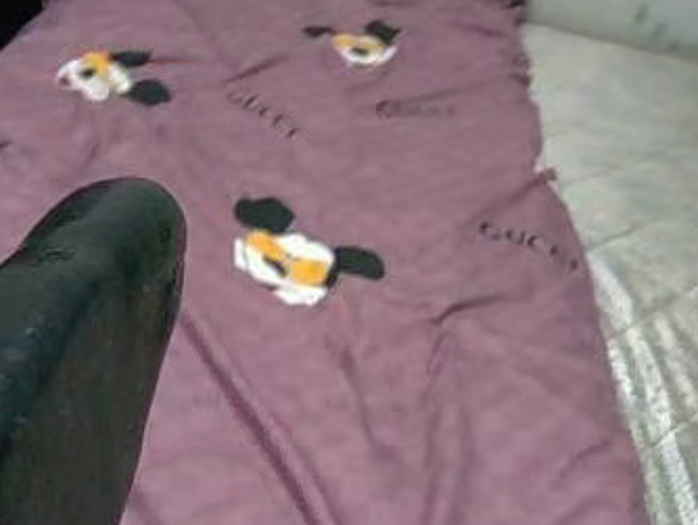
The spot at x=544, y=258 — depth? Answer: 30.7 inches.
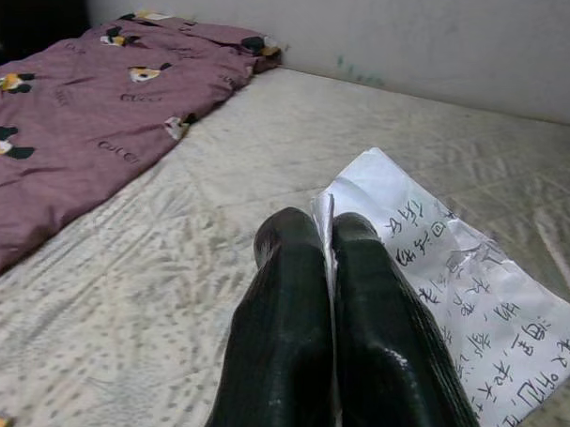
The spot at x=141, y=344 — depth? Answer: 18.5 inches.
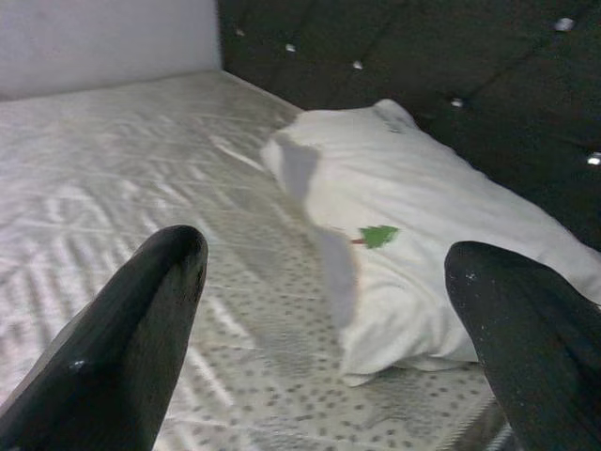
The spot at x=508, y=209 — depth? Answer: 20.1 inches.
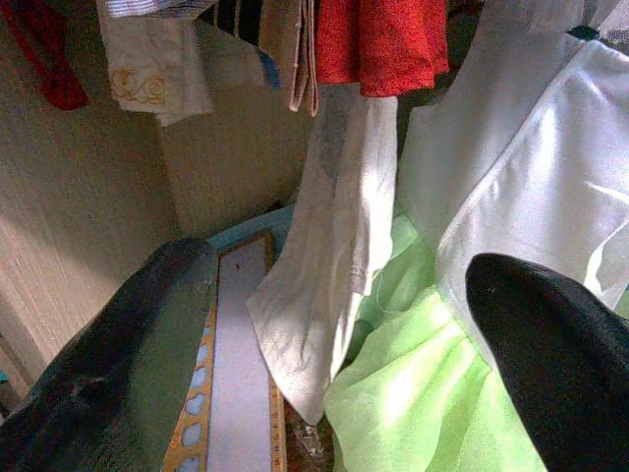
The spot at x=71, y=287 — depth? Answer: 17.8 inches.
